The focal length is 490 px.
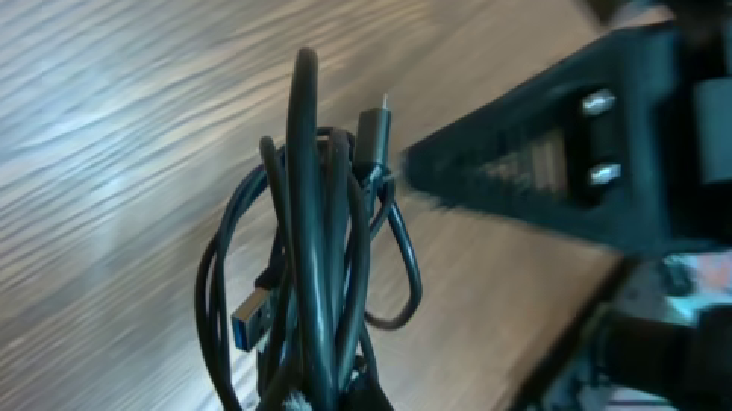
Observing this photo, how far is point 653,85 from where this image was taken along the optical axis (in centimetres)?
14.5

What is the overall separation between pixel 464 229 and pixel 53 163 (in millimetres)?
297

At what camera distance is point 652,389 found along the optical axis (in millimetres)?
399

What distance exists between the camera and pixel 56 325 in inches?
9.86

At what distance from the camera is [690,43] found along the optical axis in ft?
0.488

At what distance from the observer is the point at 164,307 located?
28.1 cm

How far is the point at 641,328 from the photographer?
42.3cm

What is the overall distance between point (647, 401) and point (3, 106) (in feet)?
1.681

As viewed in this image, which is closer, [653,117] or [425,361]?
[653,117]

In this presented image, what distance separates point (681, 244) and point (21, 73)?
0.300m

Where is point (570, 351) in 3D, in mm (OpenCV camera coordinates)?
(182, 130, 451)

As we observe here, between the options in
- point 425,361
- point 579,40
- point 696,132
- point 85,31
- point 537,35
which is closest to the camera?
point 696,132

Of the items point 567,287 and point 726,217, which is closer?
point 726,217

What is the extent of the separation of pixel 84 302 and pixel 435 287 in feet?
0.813

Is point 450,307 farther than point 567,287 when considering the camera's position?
No

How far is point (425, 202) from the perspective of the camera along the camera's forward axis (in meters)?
0.391

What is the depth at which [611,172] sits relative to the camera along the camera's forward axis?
15.0cm

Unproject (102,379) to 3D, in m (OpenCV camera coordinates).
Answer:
(-0.145, 0.096, 0.261)

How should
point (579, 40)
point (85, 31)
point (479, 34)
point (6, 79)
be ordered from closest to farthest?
point (6, 79) < point (85, 31) < point (479, 34) < point (579, 40)

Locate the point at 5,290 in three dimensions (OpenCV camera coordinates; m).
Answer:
(-0.184, 0.043, 0.238)

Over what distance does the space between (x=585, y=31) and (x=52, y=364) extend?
0.538 meters

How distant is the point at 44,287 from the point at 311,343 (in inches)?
9.21

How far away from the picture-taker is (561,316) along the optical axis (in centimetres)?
47.3
